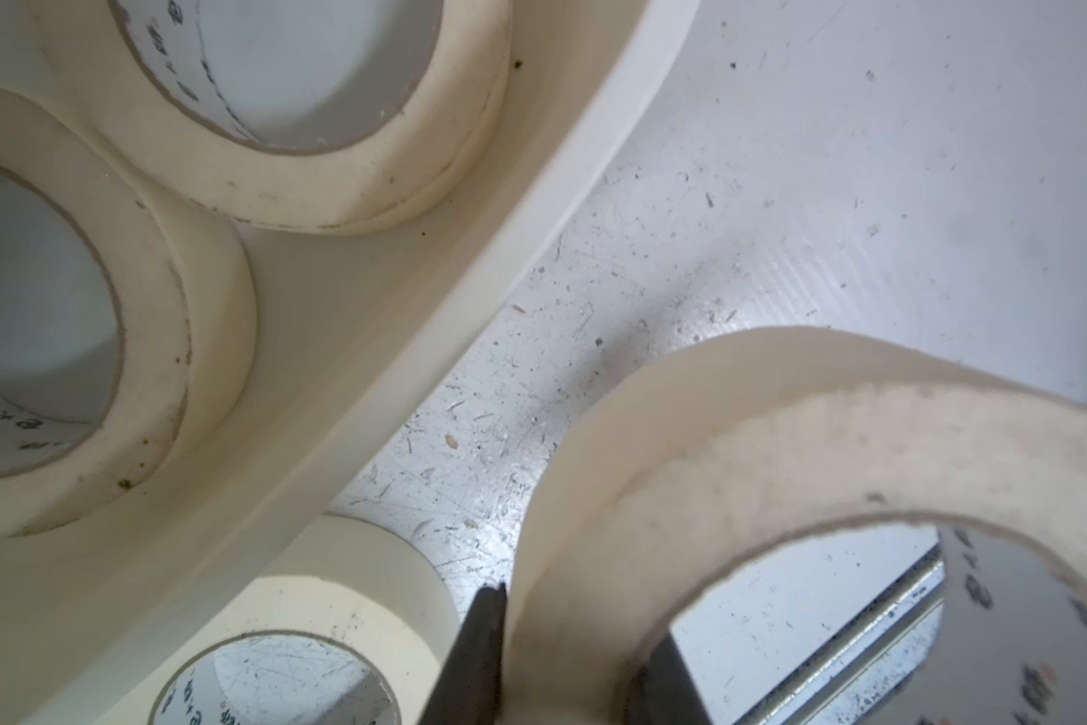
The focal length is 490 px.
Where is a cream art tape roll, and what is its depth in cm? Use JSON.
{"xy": [64, 308], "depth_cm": 15.8}
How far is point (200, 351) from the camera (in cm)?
13.5
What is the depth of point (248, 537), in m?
0.09
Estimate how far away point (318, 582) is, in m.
0.16
